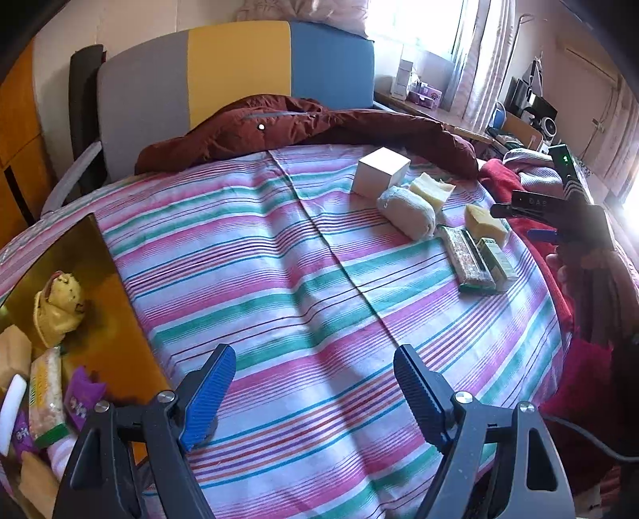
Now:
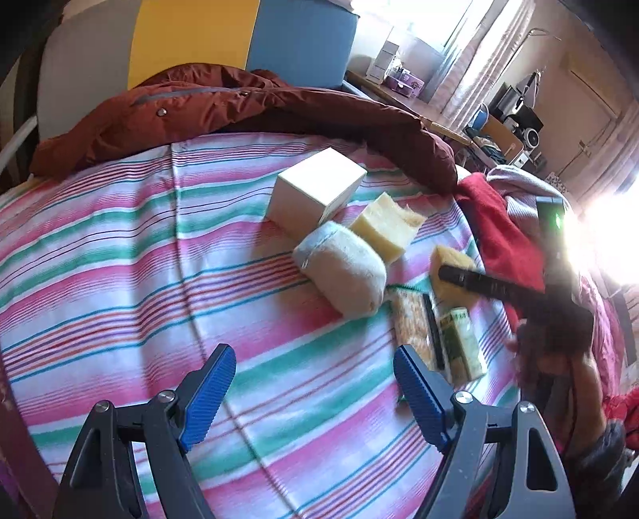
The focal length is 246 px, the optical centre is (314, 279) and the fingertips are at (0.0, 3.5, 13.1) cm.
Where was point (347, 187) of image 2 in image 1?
[401, 167]
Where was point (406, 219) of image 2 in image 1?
[441, 187]
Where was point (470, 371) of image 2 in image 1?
[505, 273]
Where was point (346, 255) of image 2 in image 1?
[408, 199]
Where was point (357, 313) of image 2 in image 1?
[420, 234]
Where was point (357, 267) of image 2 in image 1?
[416, 204]
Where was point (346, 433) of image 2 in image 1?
[428, 304]
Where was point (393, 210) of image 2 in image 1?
[432, 182]
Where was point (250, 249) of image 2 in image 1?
[347, 206]
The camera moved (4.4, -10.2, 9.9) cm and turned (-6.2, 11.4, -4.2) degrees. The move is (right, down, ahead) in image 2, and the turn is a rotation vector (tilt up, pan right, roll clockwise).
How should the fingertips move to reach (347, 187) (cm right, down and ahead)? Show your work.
Match in image 1: (401, 167)
Lens distortion: too large to triangulate
Estimated depth ~ 20.9 cm
Right of the camera ~ 3.0 cm
Down from the camera ~ -8.2 cm
Offset = (right, down, depth) - fingertips = (3.0, -8.2, 20.9) - (0.0, 3.5, 13.1) = (3.0, -11.7, 7.8) cm
Between the fingers? no
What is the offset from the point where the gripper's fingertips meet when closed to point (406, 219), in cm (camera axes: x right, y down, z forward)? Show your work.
Match in image 1: (441, 187)
Lens distortion: too large to triangulate
Estimated depth ~ 24.1 cm
Right of the camera ~ 9.8 cm
Down from the camera ~ -6.3 cm
Offset = (right, down, depth) - fingertips = (9.8, -6.3, 24.1) - (0.0, 3.5, 13.1) = (9.8, -9.8, 11.0) cm
Between the fingers? no
